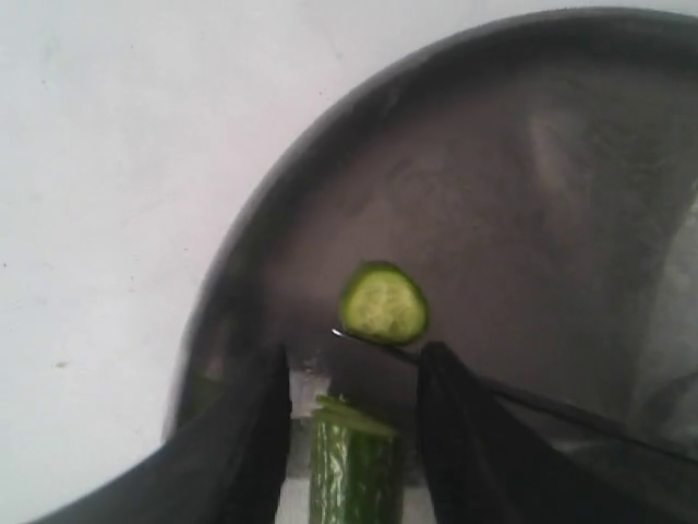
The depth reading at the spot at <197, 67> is 7.3 in.
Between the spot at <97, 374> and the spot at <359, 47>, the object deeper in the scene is the spot at <359, 47>.
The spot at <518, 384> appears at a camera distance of 6.7 in.
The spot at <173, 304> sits 6.5 in from the camera.
